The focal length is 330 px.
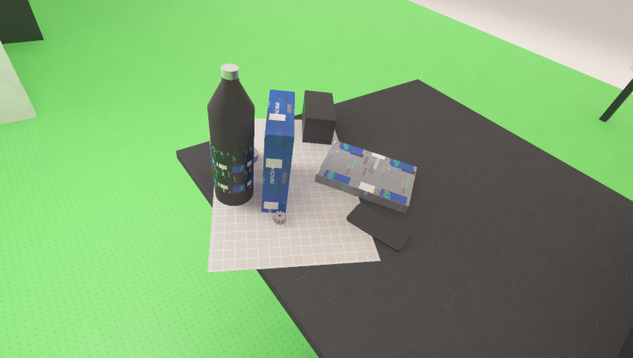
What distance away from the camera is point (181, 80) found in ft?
8.299

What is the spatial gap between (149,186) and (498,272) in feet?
5.254

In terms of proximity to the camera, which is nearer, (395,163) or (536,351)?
(536,351)

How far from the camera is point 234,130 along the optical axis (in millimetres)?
622

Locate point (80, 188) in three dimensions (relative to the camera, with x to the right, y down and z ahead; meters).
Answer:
(-1.163, 0.046, 1.643)

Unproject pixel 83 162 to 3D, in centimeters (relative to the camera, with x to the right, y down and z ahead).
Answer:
(-123.9, -8.9, 177.4)

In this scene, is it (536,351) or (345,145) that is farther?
(345,145)

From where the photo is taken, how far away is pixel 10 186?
1.592 meters

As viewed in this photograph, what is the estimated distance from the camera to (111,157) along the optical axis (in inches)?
71.97

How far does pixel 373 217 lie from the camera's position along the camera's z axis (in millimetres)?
785

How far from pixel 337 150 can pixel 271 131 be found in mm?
337

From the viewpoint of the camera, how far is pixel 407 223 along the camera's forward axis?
79.8 centimetres

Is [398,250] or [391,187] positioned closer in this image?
[398,250]

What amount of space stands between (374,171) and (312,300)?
1.283 ft

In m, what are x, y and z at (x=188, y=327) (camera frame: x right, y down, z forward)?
(-0.475, 0.550, 1.239)

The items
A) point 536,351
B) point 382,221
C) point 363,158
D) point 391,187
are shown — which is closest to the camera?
point 536,351

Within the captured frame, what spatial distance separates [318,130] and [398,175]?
0.843ft

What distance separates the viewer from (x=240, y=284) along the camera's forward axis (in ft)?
4.563

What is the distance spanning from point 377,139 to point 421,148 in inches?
5.49

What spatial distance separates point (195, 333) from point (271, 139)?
952 millimetres

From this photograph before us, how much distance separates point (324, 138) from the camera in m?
0.967

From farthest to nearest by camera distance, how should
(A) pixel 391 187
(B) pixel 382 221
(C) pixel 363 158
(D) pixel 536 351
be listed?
1. (C) pixel 363 158
2. (A) pixel 391 187
3. (B) pixel 382 221
4. (D) pixel 536 351

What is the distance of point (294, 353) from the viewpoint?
1223mm
